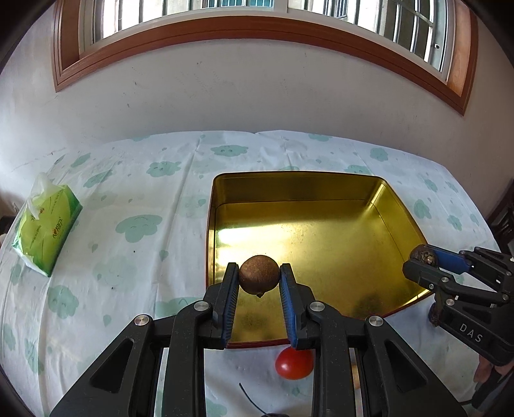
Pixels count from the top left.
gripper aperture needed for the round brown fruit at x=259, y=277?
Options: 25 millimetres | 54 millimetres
25 millimetres
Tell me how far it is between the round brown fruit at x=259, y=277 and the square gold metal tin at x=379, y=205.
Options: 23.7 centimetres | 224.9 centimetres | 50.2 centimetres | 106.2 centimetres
23.7 centimetres
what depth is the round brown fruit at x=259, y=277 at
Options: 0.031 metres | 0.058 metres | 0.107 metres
0.107 metres
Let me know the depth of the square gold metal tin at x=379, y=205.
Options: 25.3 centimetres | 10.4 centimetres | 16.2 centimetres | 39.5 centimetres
25.3 centimetres
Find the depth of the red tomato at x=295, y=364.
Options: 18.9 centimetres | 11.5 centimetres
11.5 centimetres
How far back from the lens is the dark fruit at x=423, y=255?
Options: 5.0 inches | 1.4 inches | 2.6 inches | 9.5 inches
5.0 inches
